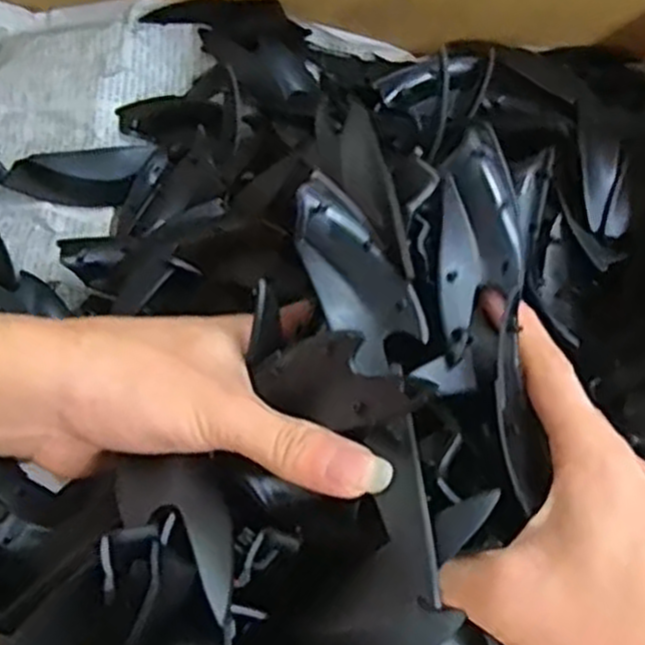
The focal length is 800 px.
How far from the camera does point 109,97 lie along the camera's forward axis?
1.586ft

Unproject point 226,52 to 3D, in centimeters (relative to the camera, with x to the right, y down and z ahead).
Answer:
(-5.6, -16.0, 47.4)

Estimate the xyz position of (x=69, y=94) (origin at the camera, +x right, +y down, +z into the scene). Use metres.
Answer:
(-0.150, -0.137, 0.484)

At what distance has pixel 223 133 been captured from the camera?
1.480 feet

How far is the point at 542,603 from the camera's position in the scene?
230 millimetres

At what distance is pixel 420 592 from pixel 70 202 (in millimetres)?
328

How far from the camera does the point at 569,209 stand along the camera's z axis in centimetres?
38.5

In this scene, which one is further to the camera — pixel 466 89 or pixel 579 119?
pixel 466 89

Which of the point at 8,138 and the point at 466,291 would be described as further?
the point at 8,138

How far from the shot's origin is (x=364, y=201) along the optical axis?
304 mm

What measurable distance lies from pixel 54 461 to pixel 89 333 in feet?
0.160

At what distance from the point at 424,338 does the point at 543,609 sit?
0.329 ft

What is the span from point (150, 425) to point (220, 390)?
0.085 feet

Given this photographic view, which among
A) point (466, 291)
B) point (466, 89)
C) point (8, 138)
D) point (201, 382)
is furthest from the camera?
point (8, 138)

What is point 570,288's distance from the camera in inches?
14.96

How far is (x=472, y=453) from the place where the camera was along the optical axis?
0.288m

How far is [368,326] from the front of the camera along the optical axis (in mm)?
291

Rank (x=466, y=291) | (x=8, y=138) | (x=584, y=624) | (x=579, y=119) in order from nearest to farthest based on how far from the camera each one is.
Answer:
(x=584, y=624) < (x=466, y=291) < (x=579, y=119) < (x=8, y=138)

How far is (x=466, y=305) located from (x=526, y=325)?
0.077ft

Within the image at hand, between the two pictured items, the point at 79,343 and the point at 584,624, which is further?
the point at 79,343

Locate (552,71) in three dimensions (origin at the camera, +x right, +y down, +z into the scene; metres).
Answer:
(0.130, -0.142, 0.440)

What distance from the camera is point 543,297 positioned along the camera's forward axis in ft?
1.275

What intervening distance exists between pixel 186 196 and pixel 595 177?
0.719ft
